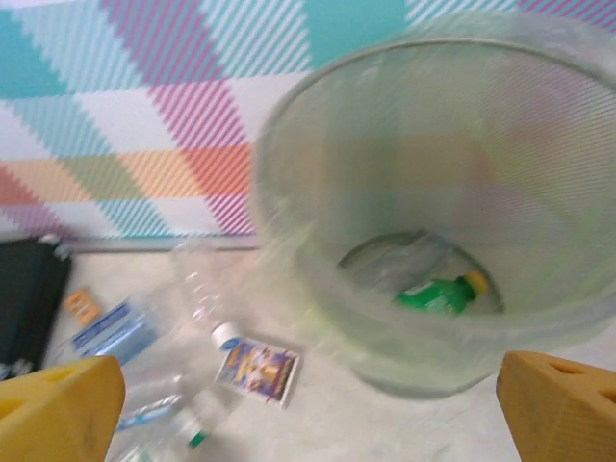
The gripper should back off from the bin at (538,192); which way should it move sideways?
Left.
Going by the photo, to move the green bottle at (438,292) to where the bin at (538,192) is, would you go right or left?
Right.
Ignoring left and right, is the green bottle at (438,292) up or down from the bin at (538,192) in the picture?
Down.
